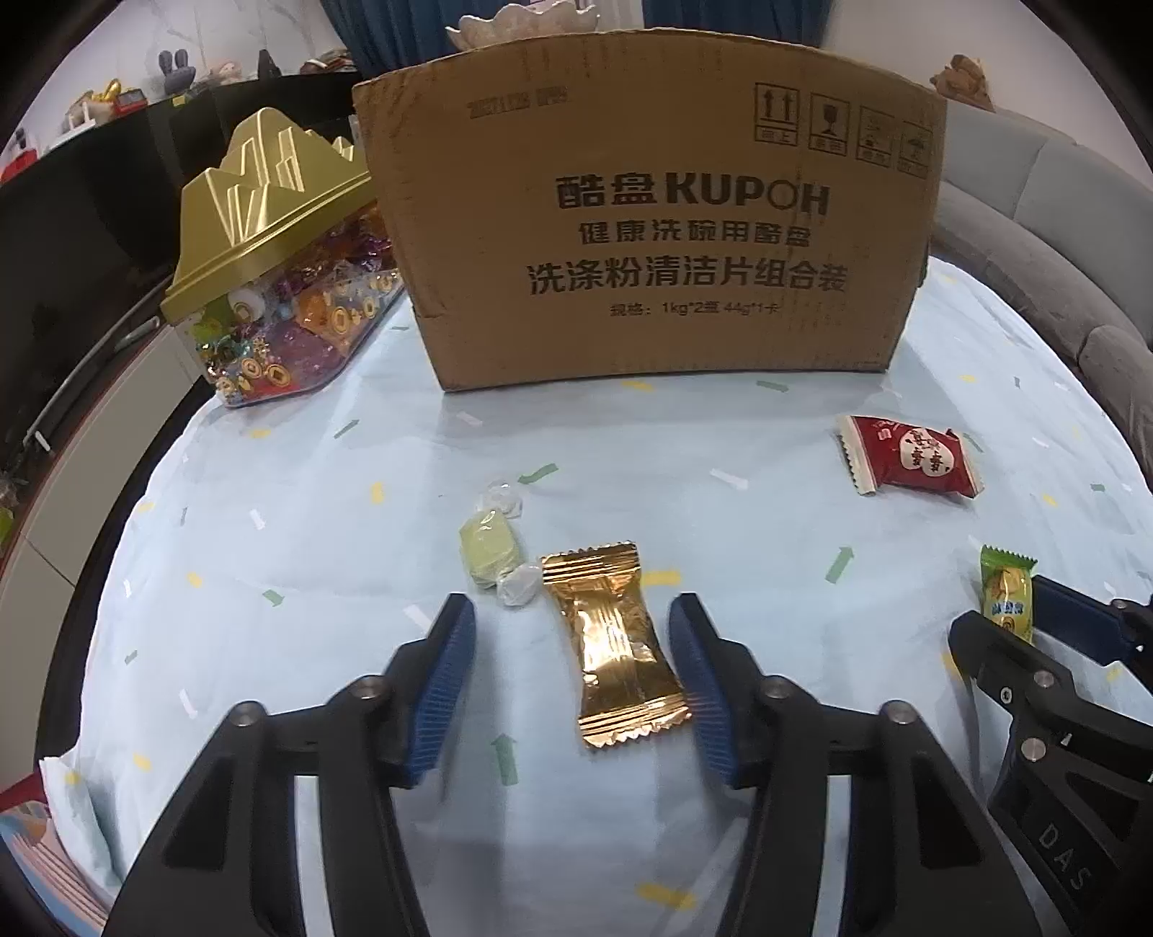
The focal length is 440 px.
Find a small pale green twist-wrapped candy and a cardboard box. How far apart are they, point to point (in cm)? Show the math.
Small pale green twist-wrapped candy: pixel (490, 551), depth ≈ 13.6 cm
Cardboard box: pixel (650, 200), depth ≈ 13.1 cm
Offset in the image plane ≈ 13.3 cm
Depth offset = 13.6 − 13.1 = 0.5 cm
Straight-line distance = √(offset in the image plane² + depth offset²) = √(13.3² + 0.5²) = 13.3 cm
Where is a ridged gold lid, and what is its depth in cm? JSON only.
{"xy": [282, 187], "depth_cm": 17.9}
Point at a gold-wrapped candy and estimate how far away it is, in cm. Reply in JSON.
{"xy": [630, 691], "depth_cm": 10.6}
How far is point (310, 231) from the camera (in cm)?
18.6
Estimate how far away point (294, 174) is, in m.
0.18
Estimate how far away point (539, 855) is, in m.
0.08
